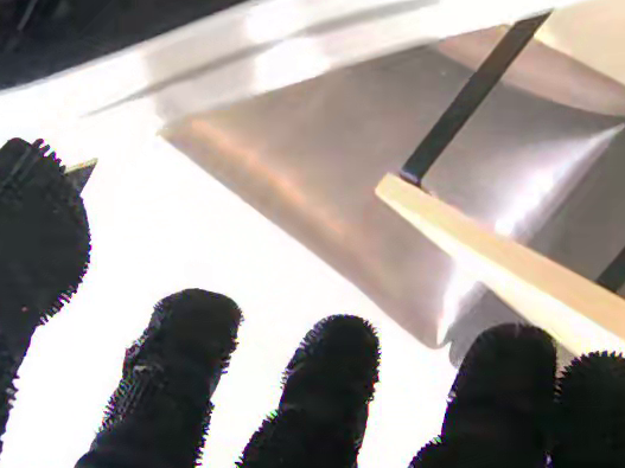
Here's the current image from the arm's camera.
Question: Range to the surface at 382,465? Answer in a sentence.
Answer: From where the picture was taken, the surface at 382,465 is about 46.0 centimetres away.

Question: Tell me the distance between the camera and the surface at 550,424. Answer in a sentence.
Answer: The camera is separated from the surface at 550,424 by 11.5 centimetres.

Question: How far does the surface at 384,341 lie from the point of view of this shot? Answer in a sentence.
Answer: The image puts the surface at 384,341 at a depth of 47.9 centimetres.

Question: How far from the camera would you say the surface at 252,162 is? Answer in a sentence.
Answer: Measured from the camera, the surface at 252,162 is 54.0 centimetres away.

